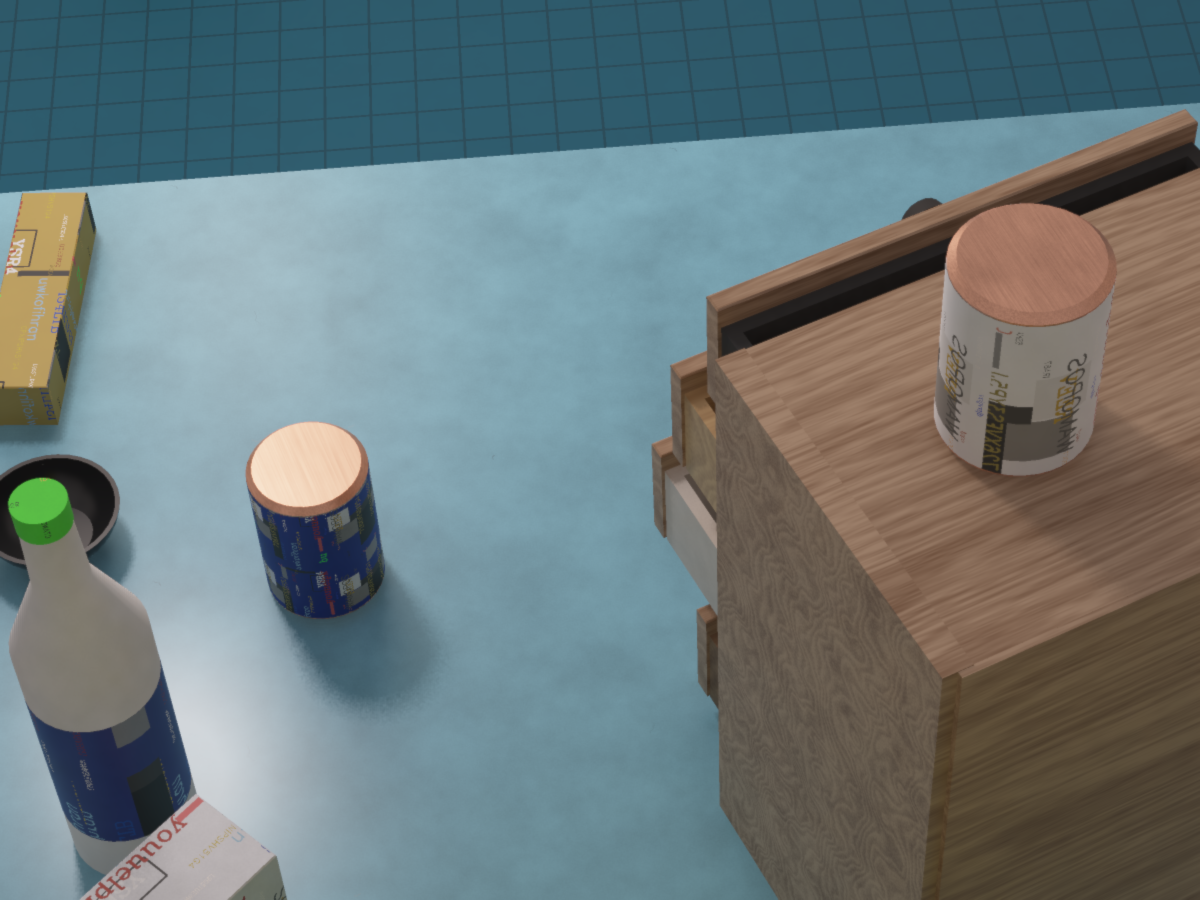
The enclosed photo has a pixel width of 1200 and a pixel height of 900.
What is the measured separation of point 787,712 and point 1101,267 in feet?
1.097

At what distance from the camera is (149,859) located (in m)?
1.404

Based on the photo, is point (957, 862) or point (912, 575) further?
point (957, 862)

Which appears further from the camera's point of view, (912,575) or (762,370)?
(762,370)

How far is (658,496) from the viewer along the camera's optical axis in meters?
1.588

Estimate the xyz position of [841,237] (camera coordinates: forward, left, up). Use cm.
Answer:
(191.7, -16.7, 14.7)

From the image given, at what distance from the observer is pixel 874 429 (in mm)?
1293

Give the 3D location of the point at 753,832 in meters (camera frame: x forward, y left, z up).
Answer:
(1.576, -0.087, -0.218)

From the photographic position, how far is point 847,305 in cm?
140.2

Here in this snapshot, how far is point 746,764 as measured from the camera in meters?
1.537

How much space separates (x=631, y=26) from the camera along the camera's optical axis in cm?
297.5

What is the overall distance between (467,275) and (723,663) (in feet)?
1.618

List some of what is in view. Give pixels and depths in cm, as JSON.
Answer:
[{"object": "box", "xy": [42, 304], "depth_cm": 185.2}]

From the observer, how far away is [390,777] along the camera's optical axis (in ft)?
5.393

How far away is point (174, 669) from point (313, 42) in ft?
4.596

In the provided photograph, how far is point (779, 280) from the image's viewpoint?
138.2 cm

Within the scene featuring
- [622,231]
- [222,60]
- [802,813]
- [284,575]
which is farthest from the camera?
[222,60]

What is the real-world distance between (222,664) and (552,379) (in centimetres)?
30.3
